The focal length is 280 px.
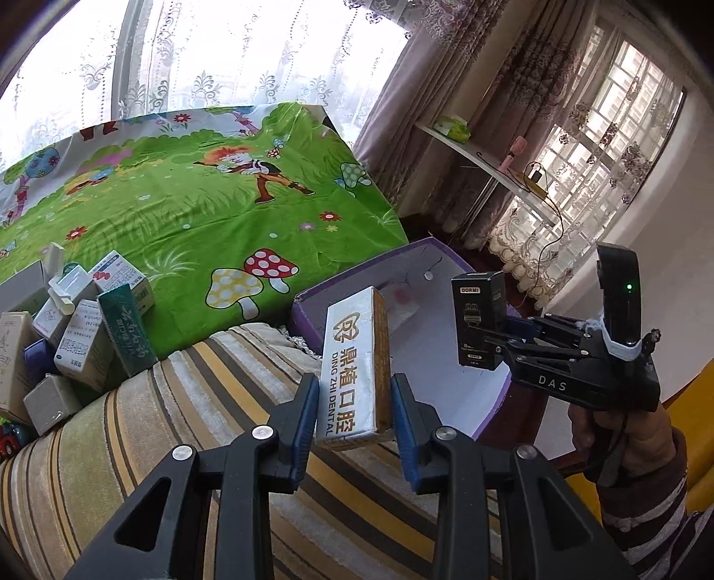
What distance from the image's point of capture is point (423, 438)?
7.6 centimetres

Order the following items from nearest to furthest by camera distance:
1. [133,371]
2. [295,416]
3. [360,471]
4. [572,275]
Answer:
[295,416]
[360,471]
[133,371]
[572,275]

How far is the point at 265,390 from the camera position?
0.155m

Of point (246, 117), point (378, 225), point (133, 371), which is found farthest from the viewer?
point (246, 117)

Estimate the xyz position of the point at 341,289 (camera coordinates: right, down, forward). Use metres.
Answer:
(-0.014, -0.023, 0.345)

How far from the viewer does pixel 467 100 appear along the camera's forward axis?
0.995 metres

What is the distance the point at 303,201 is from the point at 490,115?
145.0 centimetres

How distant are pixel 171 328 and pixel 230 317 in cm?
6.1

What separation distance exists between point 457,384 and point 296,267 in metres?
0.312

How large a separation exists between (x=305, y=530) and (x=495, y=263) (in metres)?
1.885

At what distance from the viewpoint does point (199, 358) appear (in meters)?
0.175

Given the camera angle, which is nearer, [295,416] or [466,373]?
[295,416]

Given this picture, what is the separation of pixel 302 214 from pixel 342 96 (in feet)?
2.484

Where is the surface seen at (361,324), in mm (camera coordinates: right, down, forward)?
(4, 8, 129)

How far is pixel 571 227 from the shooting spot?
1166 mm

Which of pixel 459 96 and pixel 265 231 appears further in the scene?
pixel 459 96

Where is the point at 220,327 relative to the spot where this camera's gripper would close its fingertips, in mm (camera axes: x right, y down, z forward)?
(-125, -17, 109)

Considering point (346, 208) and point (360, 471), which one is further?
point (346, 208)

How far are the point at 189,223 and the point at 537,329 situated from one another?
0.417 m

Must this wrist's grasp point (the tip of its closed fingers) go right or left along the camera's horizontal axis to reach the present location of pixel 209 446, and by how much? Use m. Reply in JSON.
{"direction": "left", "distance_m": 0.071}

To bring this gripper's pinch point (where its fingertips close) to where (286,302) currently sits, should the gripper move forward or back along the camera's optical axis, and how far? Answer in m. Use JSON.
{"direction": "forward", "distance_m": 0.158}

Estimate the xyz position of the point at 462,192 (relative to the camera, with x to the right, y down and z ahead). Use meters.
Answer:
(0.682, -0.711, 1.493)

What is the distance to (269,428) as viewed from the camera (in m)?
0.078

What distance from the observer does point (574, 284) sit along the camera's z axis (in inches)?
47.57

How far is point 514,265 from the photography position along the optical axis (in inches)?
60.53

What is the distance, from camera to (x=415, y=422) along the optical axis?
8.4 centimetres

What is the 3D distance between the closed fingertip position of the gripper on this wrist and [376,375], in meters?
0.025
